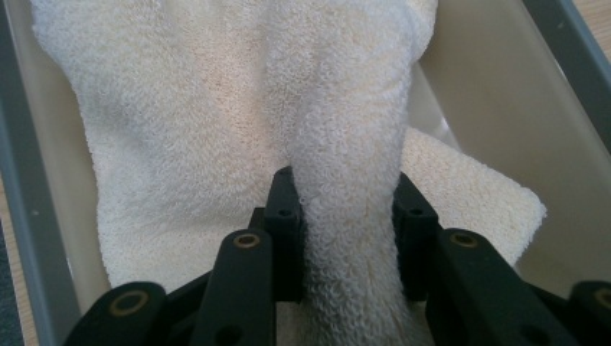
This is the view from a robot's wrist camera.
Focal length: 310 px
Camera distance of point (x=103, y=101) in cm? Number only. 10.7
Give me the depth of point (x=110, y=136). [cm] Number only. 11.5
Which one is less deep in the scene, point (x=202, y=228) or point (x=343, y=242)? point (x=343, y=242)
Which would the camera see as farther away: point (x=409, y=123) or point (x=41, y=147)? point (x=409, y=123)
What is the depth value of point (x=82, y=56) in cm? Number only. 10.0
